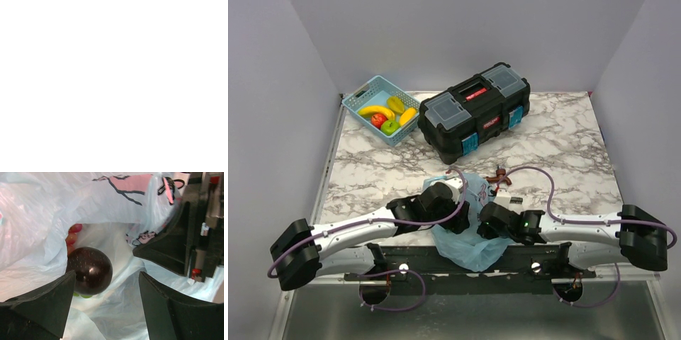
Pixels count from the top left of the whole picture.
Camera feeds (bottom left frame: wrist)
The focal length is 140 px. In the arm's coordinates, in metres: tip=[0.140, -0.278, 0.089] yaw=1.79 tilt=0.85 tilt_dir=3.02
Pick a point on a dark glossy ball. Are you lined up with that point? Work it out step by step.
Dark glossy ball: pixel (89, 271)
Spot straight below the gripper: (100, 270)
Gap right in the image ≈ -0.014 m
Gap up in the image ≈ 0.000 m
Image right, in the arm's axes = (cos(yaw), sin(yaw)) = (cos(1.79), sin(1.79)) = (-0.217, 0.976)
Image up, in the arm's axes = (-sin(yaw), cos(yaw)) = (-0.976, -0.217)
Move = gap right · image right + gap up · image up = -0.014 · (-0.217, 0.976) + 0.000 · (-0.976, -0.217) = (0.003, -0.014) m
Goal = tip + move = (0.140, -0.278) + (0.003, -0.014) = (0.143, -0.292) m
Distance to move = √(0.003² + (-0.014)²) = 0.014 m
Lined up (within 0.02 m)? 0.014 < 0.02, so yes
